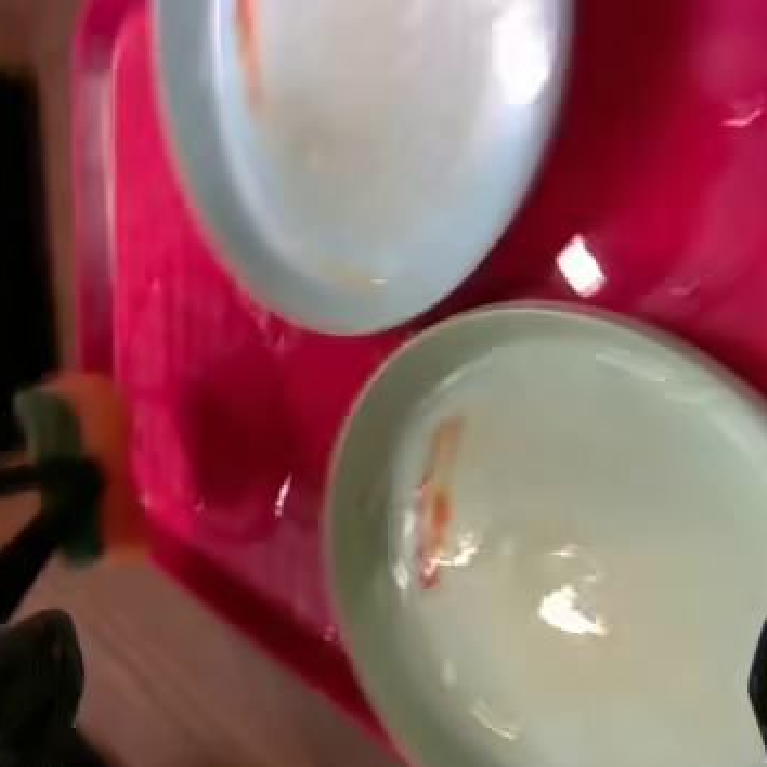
fingertips to the smeared plate at column 549, row 620 (centimetres):
15.2
